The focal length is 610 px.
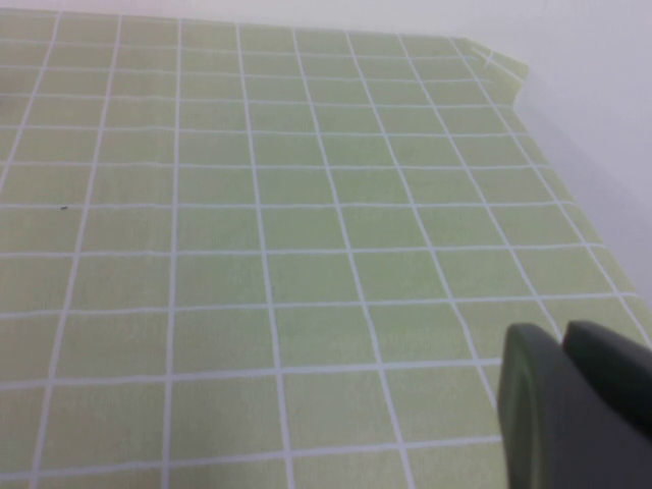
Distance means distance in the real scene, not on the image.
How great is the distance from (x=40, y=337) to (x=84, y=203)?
9.6 centimetres

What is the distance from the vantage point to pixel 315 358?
0.286 metres

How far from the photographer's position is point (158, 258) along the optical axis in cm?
32.2

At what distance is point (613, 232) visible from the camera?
1.803ft

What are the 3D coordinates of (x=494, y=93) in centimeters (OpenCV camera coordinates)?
(14.4, -12.9, 50.3)

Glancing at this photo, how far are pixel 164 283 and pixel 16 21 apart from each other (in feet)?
1.057

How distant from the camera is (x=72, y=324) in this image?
0.285 meters

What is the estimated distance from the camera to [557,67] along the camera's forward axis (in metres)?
0.572

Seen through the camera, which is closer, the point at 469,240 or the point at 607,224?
the point at 469,240

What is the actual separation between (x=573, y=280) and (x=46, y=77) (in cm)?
37.7

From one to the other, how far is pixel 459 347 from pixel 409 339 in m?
0.025

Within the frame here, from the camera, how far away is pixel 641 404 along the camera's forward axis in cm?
8.5

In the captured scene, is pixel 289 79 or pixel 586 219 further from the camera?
pixel 289 79

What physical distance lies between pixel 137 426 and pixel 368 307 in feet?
0.410

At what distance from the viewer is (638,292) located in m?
0.345

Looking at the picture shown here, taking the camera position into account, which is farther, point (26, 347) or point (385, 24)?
point (385, 24)

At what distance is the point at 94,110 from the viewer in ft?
1.371

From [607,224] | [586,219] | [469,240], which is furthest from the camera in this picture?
[607,224]

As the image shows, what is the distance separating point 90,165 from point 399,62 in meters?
0.279

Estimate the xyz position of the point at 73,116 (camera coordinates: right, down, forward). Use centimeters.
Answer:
(-16.2, -8.9, 41.0)

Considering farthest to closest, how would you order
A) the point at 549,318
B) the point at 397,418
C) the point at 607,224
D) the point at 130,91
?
the point at 607,224 → the point at 130,91 → the point at 549,318 → the point at 397,418

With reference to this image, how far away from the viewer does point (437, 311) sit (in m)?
0.317

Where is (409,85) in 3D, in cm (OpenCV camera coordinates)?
(7.4, -13.5, 49.7)
